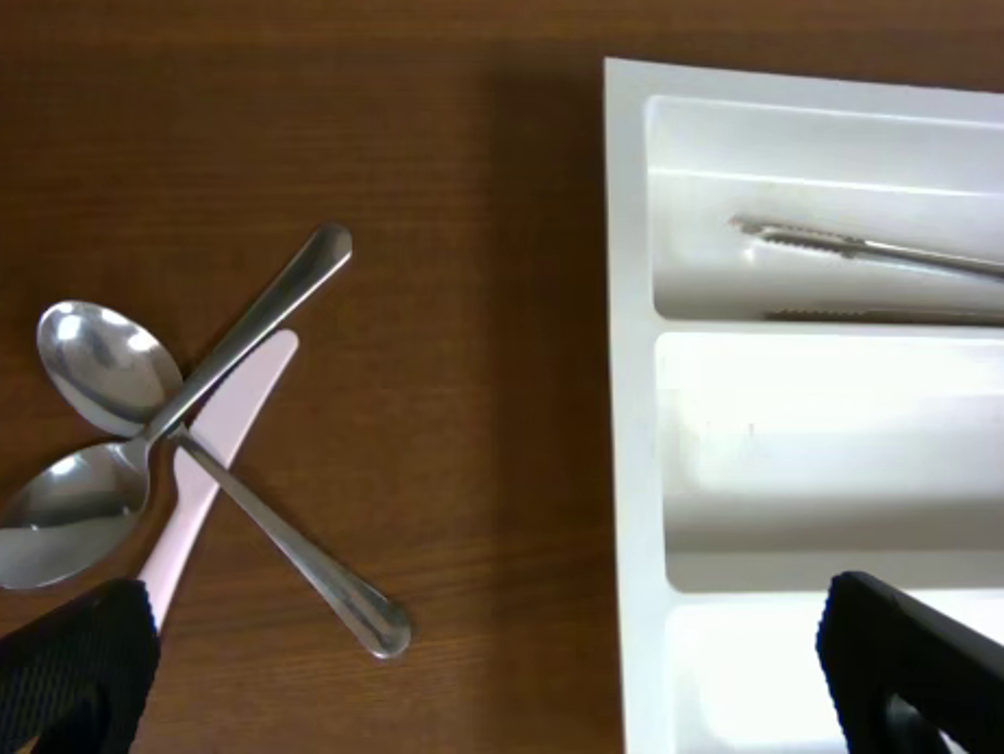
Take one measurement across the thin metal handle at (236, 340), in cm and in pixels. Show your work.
Actual size ≈ 12.1 cm
Endpoints: (142, 435), (346, 231)
Apparent size = √((346 − 142)² + (435 − 231)²) = 288 px
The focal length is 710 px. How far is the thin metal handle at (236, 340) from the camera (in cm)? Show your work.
Distance = focal length × actual size ÷ apparent size = 710 × 12.1 ÷ 288 = 29.8 cm
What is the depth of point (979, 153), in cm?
32.5
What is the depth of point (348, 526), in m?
0.290
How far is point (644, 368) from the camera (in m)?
0.266
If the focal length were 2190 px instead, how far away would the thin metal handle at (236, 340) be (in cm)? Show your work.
Distance = focal length × actual size ÷ apparent size = 2190 × 12.1 ÷ 288 = 92.0 cm
